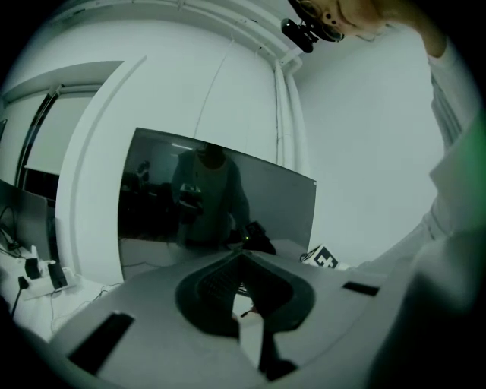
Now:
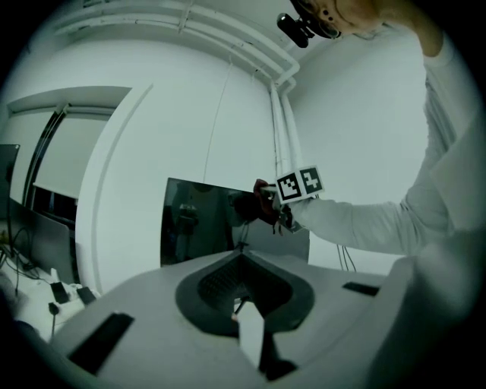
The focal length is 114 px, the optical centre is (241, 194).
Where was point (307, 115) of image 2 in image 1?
[313, 96]
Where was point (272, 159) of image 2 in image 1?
[273, 135]
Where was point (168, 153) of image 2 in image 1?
[155, 121]
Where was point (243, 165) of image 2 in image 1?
[239, 137]
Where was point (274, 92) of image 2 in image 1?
[279, 70]
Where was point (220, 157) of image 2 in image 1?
[213, 127]
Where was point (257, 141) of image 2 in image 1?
[257, 115]
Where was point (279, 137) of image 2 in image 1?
[282, 113]
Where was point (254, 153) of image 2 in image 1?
[252, 126]
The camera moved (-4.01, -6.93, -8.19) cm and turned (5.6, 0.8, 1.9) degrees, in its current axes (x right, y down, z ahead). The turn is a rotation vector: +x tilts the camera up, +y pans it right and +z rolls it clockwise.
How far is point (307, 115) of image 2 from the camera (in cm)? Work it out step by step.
Match in image 1: (313, 96)
Lens distortion: too large to triangulate
Depth by eye ~ 113.3 cm
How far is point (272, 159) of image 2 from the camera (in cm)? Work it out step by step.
Match in image 1: (273, 135)
Lens distortion: too large to triangulate
Depth by eye ~ 85.8 cm
